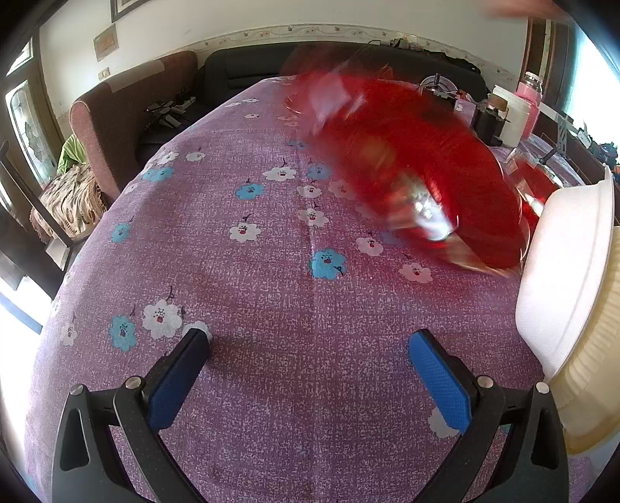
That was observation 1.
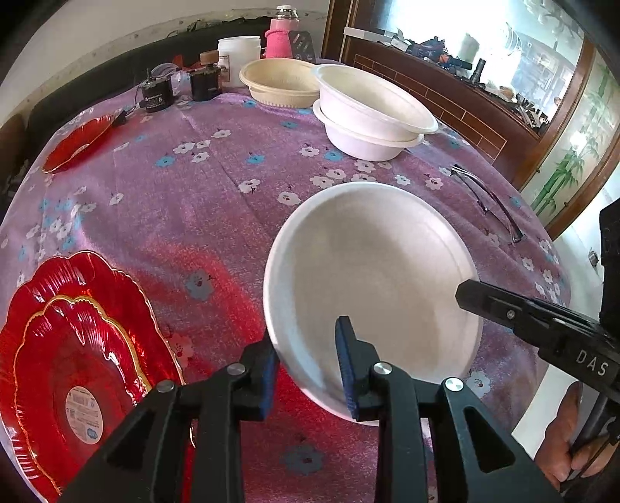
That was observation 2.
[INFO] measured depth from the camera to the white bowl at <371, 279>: 0.151m
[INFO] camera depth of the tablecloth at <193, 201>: 0.192m
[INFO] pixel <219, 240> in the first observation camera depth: 0.151m
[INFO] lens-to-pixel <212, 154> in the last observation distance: 0.232m
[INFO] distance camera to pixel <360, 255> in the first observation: 0.145m
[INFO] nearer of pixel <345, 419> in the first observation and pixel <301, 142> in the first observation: pixel <345, 419> in the first observation
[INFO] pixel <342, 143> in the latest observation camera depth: 0.240m
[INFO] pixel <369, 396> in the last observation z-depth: 0.070m
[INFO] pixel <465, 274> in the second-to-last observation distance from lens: 0.135m
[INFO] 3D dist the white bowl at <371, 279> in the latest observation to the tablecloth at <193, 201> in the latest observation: 0.164m
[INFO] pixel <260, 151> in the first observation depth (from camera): 0.220m
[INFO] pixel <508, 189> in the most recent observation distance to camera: 0.289m
